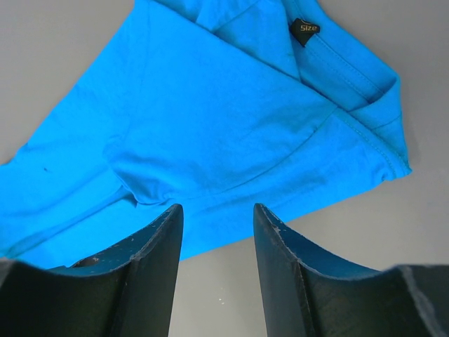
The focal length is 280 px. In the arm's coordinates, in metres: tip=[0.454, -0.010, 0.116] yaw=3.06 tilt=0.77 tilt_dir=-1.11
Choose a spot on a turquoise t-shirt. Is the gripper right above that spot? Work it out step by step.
Turquoise t-shirt: at (205, 111)
Spot straight below the gripper: (268, 173)
Offset right in the picture ≈ -0.058 m
Offset up in the picture ≈ 0.048 m
Picture right, in the arm's axes = (cos(yaw), sin(yaw)) = (cos(3.06), sin(3.06)) = (-0.997, 0.082)
Picture up, in the arm's axes = (-sin(yaw), cos(yaw)) = (-0.082, -0.997)
Move = offset right × picture right + offset up × picture up = -0.058 × (-0.997, 0.082) + 0.048 × (-0.082, -0.997) = (0.054, -0.053) m
Target = tip + move = (0.454, -0.010) + (0.054, -0.053) = (0.508, -0.063) m
Distance to move = √(0.054² + (-0.053)²) = 0.076 m
Lined up (within 0.02 m)? 0.076 ≥ 0.02, so no
